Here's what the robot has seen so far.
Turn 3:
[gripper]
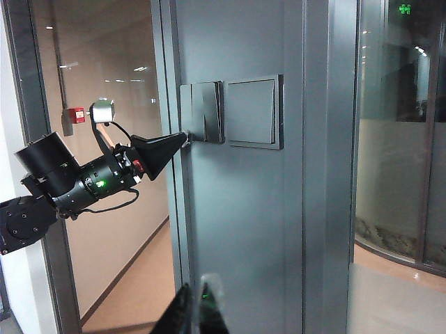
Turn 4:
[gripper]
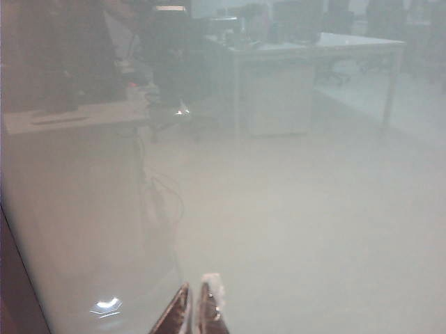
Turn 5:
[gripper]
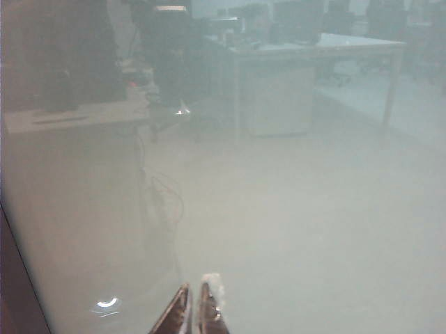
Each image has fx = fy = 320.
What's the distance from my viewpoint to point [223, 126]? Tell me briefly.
That's 276 mm.

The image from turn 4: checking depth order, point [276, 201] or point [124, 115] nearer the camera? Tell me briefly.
Point [124, 115] is nearer.

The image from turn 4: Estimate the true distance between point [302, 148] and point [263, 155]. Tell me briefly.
roughly 36 mm

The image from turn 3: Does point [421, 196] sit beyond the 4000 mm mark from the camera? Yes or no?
No.

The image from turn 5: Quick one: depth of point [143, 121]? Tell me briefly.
I'd say 270 mm.

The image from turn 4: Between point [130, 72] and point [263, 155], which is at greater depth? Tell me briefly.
I think point [263, 155].

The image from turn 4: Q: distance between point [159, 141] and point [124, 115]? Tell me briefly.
My estimate is 36 mm.

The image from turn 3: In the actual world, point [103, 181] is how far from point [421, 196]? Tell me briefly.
Straight line: 2503 mm.

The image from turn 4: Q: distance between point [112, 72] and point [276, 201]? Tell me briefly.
Around 188 mm, point to point.

